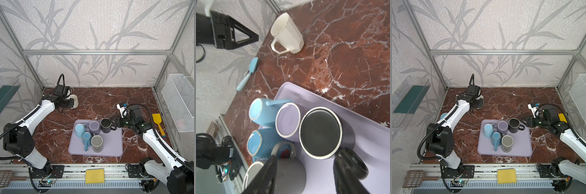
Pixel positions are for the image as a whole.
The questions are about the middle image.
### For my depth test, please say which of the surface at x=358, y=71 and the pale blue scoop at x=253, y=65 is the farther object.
The pale blue scoop at x=253, y=65, by depth.

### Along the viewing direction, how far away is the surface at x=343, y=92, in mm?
That's 273 mm.

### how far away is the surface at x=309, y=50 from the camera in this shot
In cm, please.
Roughly 41.1 cm from the viewpoint.

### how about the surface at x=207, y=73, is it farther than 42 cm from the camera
Yes.

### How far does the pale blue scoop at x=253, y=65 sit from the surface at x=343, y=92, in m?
Best guess: 0.522 m.

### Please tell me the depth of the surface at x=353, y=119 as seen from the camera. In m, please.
Depth: 0.235 m.

